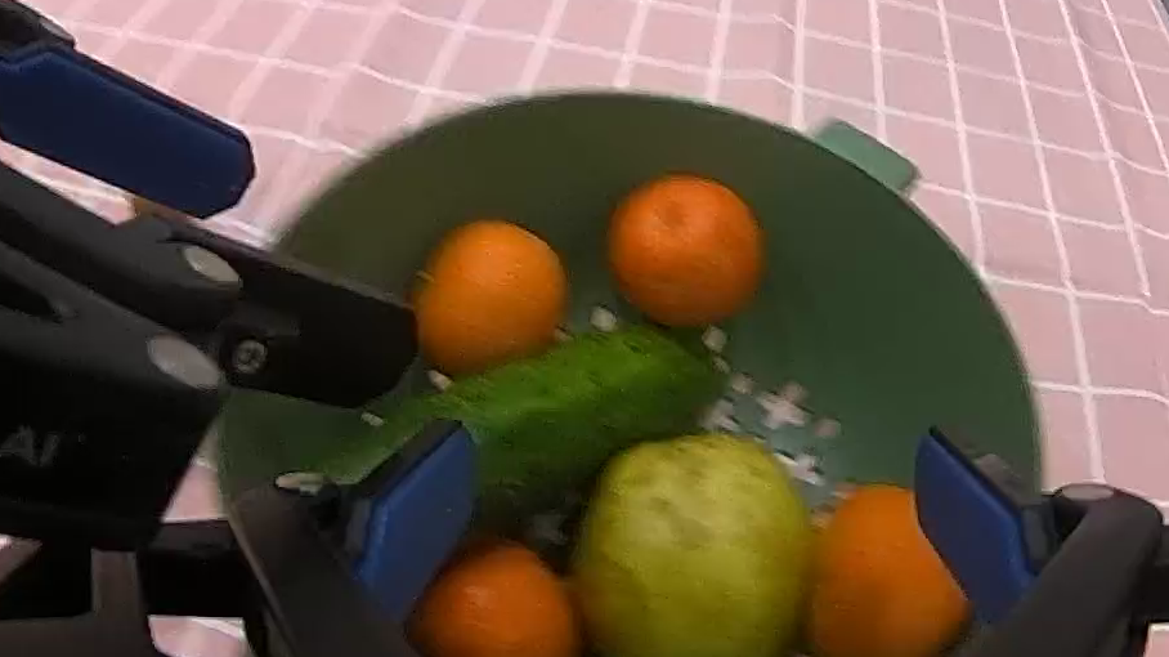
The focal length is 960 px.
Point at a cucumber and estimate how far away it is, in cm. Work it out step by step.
Location: (551, 415)
Edges: (502, 366), (554, 507)
Span in the image = sqrt((554 - 502)^2 + (507 - 366)^2) = 150 px
True span: about 3.7 cm
Depth = focal length * true span / span in the image = 960 * 3.7 / 150 = 23.7 cm
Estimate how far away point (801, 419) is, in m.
0.29
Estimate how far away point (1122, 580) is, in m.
0.07
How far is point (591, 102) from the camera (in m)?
0.27
